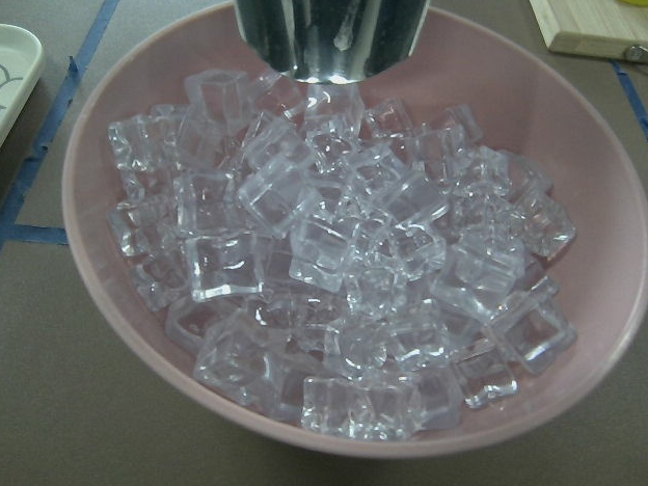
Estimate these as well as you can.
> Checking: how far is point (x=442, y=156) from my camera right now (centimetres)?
22.5 centimetres.
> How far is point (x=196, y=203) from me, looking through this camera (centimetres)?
19.1 centimetres.
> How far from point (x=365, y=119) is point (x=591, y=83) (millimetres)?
234 millimetres.
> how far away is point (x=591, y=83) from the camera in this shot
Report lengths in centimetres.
37.1 centimetres.
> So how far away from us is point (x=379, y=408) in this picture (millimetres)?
155 millimetres.
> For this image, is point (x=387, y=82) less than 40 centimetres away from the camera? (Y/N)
Y.
